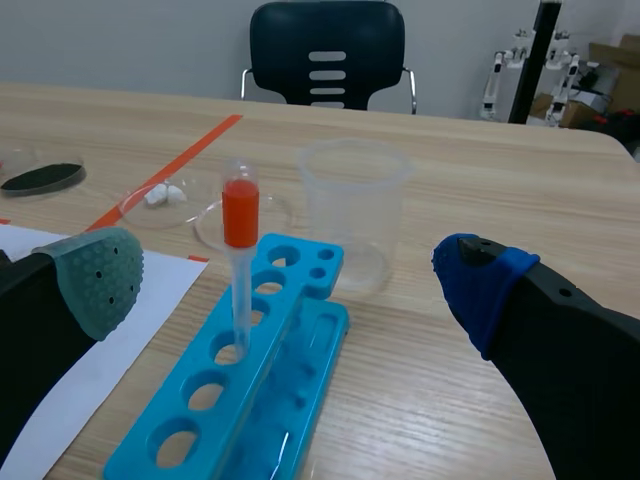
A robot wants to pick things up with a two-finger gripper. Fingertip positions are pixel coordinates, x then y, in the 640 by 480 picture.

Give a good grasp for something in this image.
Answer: [[131, 207], [199, 192]]

